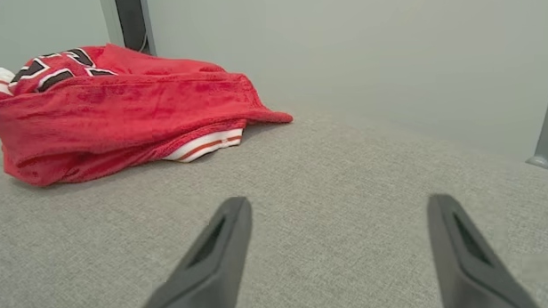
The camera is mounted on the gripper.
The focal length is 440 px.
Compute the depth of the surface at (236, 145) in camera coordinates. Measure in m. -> 0.435m
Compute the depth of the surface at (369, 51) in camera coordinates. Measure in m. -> 0.802m
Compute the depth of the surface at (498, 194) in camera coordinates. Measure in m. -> 0.337m
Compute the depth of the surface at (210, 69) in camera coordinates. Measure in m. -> 0.501m
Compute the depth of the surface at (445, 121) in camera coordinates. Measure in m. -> 0.746m
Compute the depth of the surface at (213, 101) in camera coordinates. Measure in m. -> 0.466m
